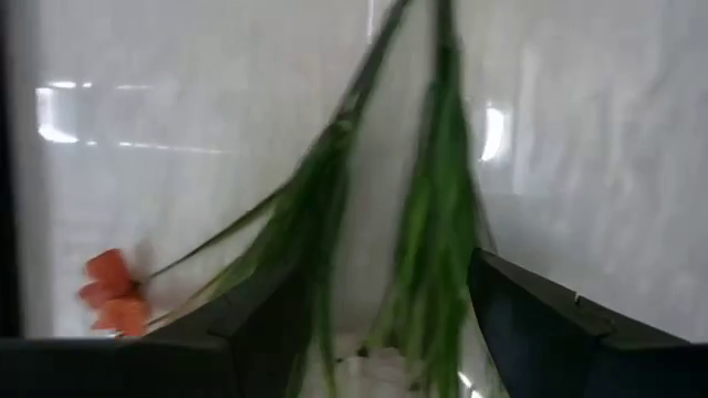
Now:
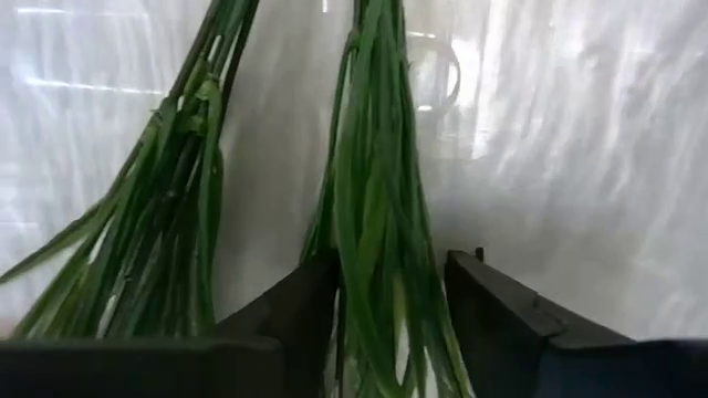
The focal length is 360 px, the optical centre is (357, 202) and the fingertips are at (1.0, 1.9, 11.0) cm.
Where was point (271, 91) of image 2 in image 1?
[380, 133]
